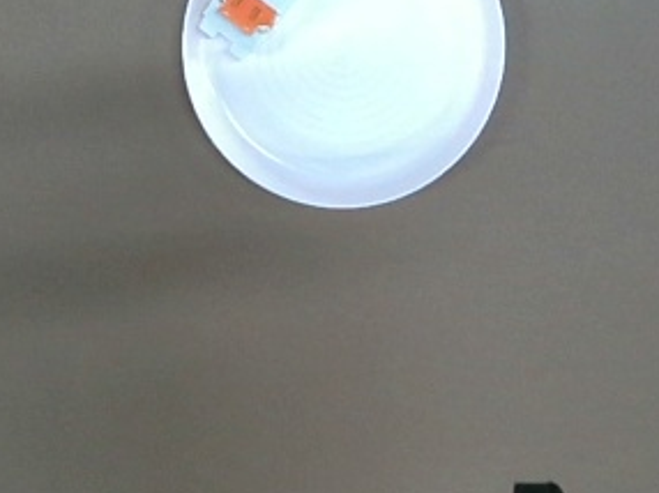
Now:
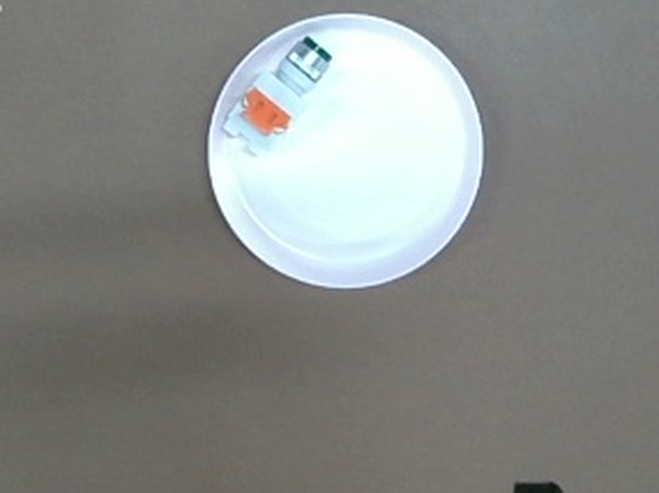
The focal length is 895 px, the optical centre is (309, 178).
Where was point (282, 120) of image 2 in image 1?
[266, 17]
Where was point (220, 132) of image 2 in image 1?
[195, 33]
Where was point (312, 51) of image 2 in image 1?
out of view
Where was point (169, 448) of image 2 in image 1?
[158, 387]
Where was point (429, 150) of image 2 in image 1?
[442, 45]
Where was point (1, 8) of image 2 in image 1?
out of view
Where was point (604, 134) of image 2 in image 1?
[648, 19]
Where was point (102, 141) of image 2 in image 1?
[60, 48]
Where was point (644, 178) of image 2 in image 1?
out of view
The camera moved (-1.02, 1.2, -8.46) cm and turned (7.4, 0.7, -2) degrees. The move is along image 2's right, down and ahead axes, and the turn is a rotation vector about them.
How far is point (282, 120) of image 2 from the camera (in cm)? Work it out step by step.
Same point in image 1: (266, 17)
Lens distortion: small
Corrected for the turn = (266, 17) rotated by (-7.4, -0.7, 2) degrees = (259, 133)
Shift in x = 259 - 282 = -23 px
Pixels from centre = 259 - 309 = -50 px
Depth = (focal length · move right - pixels from centre · move ahead) / shift = (895 · (-1.02) - (-50) · (-8.46)) / (-23) = (-912.9 - 423) / (-23) = -1335.9 / (-23) = 58.1 cm
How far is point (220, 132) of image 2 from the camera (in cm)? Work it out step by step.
Same point in image 1: (195, 33)
Lens distortion: small
Corrected for the turn = (195, 33) rotated by (-7.4, -0.7, 2) degrees = (188, 146)
Shift in x = 188 - 220 = -32 px
Pixels from centre = 188 - 309 = -121 px
Depth = (focal length · move right - pixels from centre · move ahead) / shift = (895 · (-1.02) - (-121) · (-8.46)) / (-32) = (-912.9 - 1023.66) / (-32) = -1936.56 / (-32) = 60.5 cm
